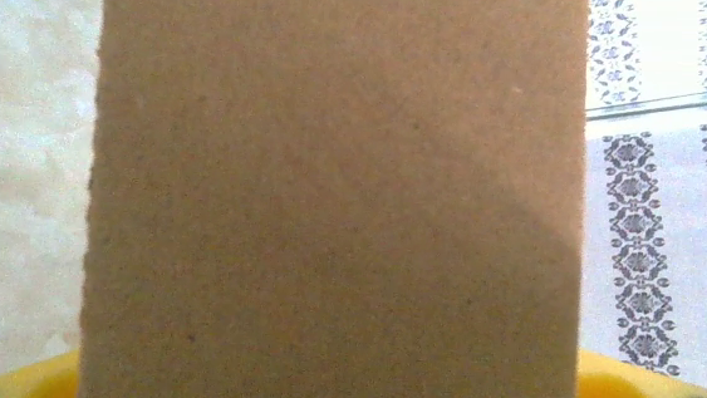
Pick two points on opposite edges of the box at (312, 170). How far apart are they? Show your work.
Actual span ≈ 5.3 cm
Edge pixels: (94, 160), (582, 183)
Span in pixels = sqrt((582 - 94)^2 + (183 - 160)^2) = 489 px
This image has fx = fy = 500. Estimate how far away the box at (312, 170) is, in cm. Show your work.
Depth = focal length * actual span / span in pixels = 500 * 5.3 / 489 = 5.4 cm
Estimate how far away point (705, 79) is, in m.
0.717
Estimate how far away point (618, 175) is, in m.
0.795
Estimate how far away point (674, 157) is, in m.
0.761
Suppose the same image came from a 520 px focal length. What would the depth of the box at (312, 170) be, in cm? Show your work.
Depth = focal length * actual span / span in pixels = 520 * 5.3 / 489 = 5.6 cm
